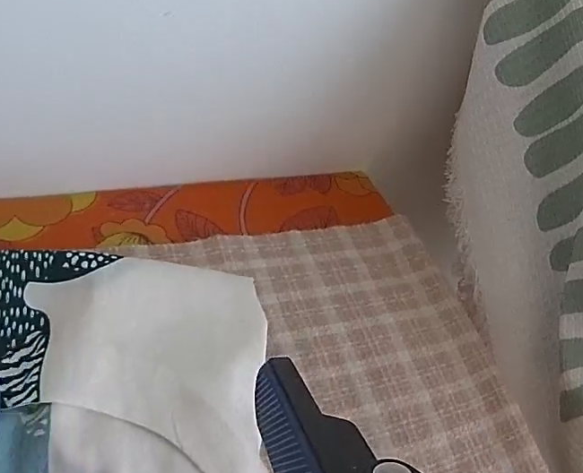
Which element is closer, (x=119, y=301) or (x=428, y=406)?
(x=119, y=301)

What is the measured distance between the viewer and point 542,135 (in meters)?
0.466

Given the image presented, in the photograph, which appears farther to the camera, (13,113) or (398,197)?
(398,197)

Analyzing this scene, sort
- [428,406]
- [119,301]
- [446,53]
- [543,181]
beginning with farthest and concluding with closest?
1. [446,53]
2. [543,181]
3. [428,406]
4. [119,301]

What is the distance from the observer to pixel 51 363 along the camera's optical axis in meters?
0.300

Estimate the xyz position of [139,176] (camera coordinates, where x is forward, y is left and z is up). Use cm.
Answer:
(51.4, 14.5, 5.8)

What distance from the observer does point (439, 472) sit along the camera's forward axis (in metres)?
0.371

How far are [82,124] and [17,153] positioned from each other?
65 millimetres

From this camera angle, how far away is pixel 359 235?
1.749ft

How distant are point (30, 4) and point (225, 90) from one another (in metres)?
0.190

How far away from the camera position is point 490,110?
1.614ft

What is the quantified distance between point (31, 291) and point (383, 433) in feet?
0.878

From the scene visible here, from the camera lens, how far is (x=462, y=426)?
404 millimetres

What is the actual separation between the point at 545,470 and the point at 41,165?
51.1 centimetres

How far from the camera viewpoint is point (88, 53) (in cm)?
40.5

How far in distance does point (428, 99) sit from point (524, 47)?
14.7 cm

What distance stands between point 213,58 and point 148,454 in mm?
323

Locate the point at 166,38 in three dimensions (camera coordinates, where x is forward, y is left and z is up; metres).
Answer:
(0.424, 0.096, 0.162)

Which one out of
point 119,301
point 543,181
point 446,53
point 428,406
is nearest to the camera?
point 119,301

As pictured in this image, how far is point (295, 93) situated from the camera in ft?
1.689

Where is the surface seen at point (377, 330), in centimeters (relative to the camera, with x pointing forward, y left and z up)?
(45.5, -7.4, -7.6)

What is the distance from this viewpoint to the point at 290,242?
1.656ft

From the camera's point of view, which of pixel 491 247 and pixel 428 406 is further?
pixel 491 247
